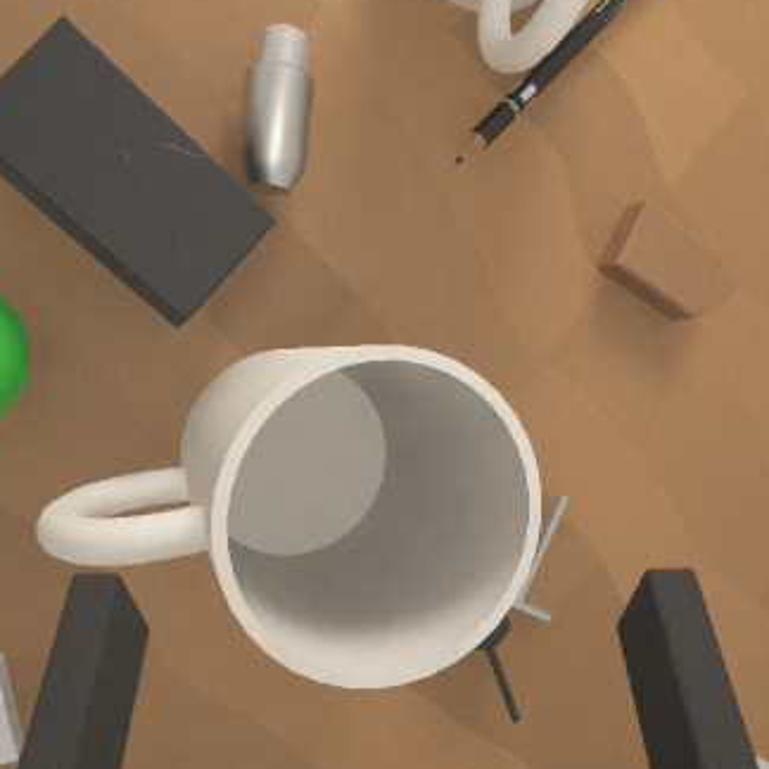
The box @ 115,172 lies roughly 12.6 centimetres from the fingertips.
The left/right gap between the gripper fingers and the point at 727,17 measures 13.7 centimetres right.
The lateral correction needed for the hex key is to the right.
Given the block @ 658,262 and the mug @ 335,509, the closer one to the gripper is the mug.
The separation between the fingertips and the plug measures 15.6 centimetres.
